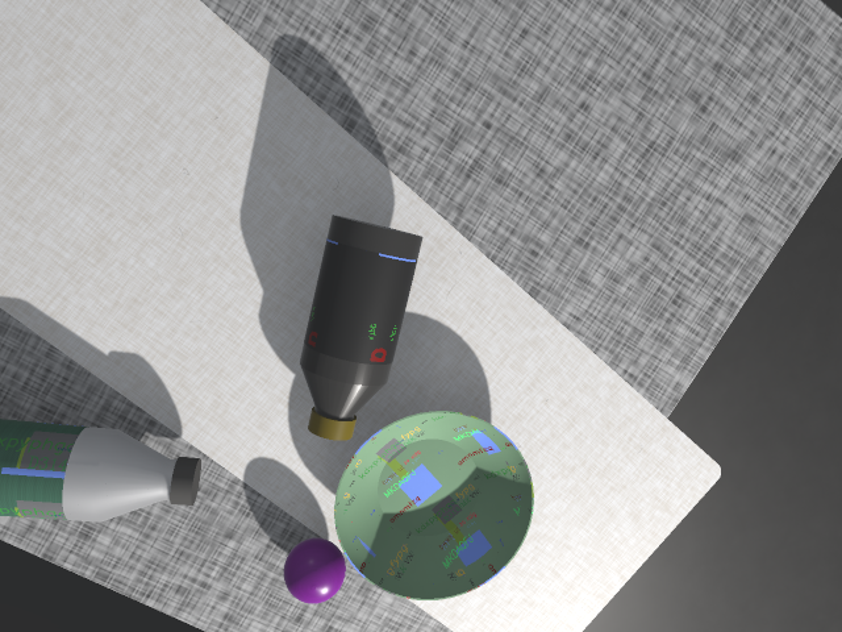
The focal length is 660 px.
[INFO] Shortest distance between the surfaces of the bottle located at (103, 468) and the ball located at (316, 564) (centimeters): 7
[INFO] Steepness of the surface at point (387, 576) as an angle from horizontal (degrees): 52
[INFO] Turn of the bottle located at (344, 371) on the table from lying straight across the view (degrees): 76
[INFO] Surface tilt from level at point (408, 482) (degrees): 0
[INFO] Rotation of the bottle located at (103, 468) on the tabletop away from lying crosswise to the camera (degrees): 8
